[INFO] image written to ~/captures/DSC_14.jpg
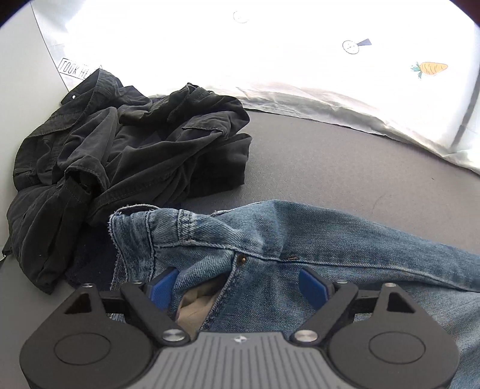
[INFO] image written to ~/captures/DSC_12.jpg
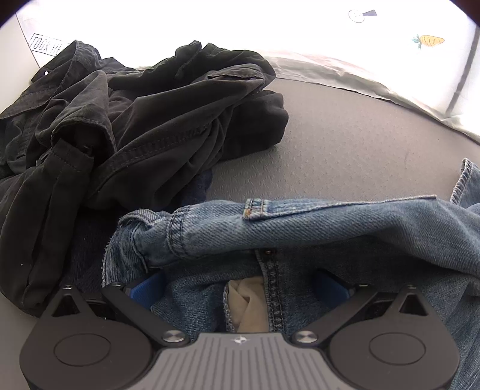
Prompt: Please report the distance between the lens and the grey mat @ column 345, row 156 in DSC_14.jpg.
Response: 294mm.

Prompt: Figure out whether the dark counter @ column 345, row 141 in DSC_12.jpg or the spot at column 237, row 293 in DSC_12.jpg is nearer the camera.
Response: The spot at column 237, row 293 in DSC_12.jpg.

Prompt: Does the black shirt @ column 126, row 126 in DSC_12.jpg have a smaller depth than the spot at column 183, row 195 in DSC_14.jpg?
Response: Yes.

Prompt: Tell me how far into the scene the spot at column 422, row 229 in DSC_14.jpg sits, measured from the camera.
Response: 210mm.

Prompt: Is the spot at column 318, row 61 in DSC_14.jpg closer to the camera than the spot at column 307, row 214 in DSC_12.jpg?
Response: No.

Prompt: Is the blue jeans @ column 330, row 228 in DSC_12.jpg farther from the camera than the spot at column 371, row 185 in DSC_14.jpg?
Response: No.

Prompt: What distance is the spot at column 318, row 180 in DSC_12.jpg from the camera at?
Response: 202mm.

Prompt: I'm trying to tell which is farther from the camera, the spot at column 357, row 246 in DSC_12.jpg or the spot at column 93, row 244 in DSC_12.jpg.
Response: The spot at column 93, row 244 in DSC_12.jpg.

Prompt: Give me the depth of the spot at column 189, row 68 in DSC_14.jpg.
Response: 394mm.

